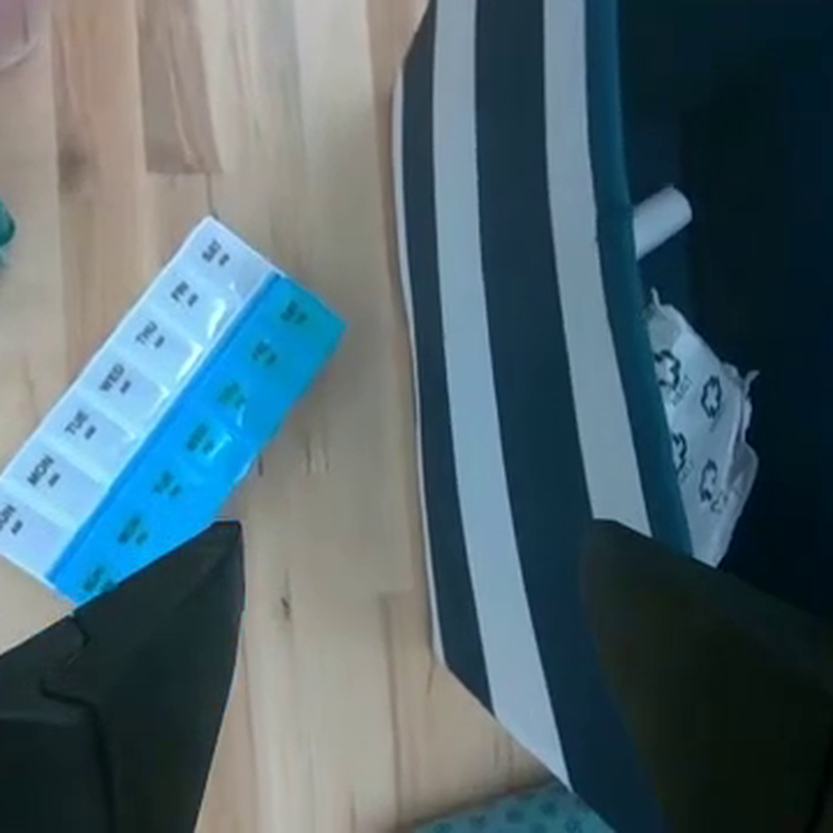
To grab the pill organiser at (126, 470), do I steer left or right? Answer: left
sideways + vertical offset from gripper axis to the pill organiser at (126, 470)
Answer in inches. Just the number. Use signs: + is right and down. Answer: [-4.4, 3.5]
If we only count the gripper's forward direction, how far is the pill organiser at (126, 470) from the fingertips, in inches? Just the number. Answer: 8.9
